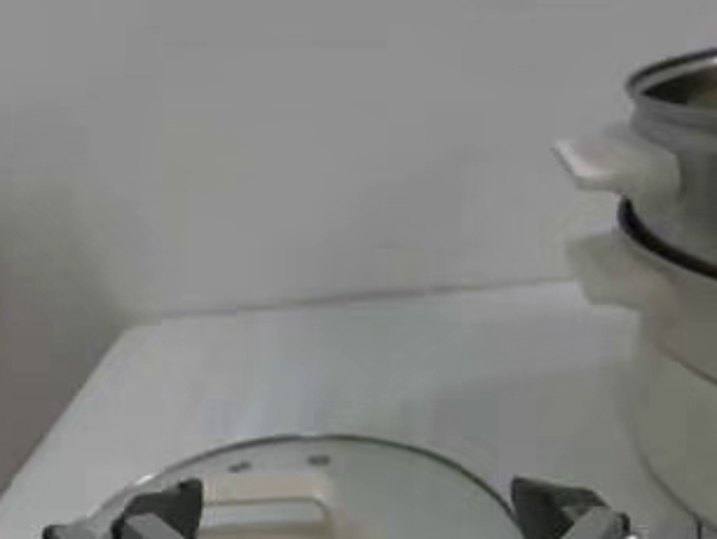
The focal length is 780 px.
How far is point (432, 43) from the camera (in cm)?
66.3
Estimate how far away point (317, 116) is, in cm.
69.7
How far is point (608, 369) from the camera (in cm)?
56.6
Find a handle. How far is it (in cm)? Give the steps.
Location: (610, 160)
Endpoints: (563, 162), (678, 162)
Apparent size = 678 - 563 = 115 px
Actual size ≈ 5.5 cm
Depth = focal length * actual size / apparent size = 780 * 5.5 / 115 = 37.3 cm
